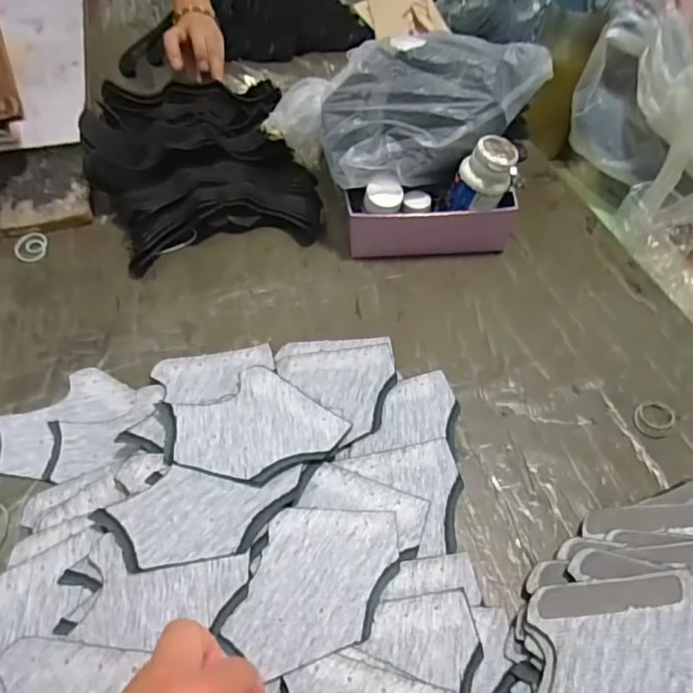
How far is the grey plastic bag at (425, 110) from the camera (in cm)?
54.8
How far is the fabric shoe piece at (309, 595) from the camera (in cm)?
38.6
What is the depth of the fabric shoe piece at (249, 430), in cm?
45.5
